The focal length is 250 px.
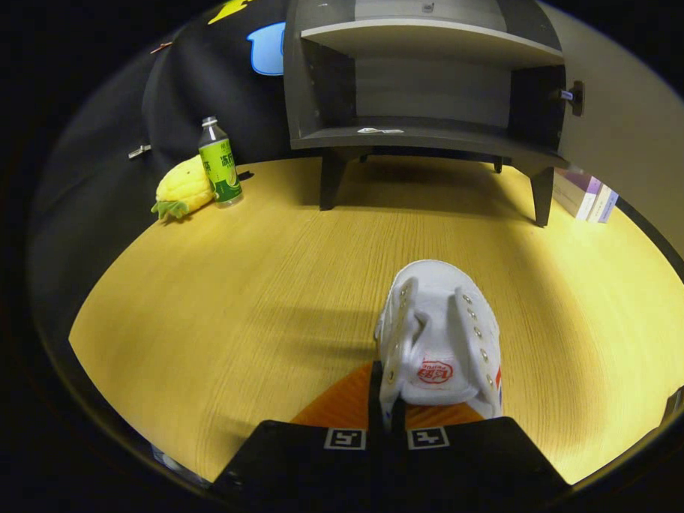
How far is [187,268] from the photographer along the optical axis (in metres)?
0.318

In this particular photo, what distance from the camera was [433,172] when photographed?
489mm

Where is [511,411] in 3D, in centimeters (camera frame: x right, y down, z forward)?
(11.7, 13.3, 11.3)

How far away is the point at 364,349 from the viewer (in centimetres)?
18.8

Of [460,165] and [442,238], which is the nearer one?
[442,238]

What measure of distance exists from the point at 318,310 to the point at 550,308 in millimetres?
238

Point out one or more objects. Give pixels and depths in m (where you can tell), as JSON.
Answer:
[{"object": "shoe", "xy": [439, 334]}, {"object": "cabinet", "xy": [427, 80], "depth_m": 0.368}]

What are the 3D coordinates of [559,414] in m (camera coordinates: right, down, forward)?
(0.159, 0.144, 0.091)

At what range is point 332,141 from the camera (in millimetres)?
295

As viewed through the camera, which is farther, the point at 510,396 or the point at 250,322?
the point at 250,322

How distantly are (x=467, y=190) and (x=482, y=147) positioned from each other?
0.585ft

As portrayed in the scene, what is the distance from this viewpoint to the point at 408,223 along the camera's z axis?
330mm

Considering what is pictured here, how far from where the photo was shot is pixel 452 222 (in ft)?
1.058

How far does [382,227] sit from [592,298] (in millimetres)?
297

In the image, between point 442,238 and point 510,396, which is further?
point 442,238

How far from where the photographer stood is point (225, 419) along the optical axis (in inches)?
5.58

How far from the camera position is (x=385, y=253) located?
0.934ft

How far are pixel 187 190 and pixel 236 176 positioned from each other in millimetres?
121
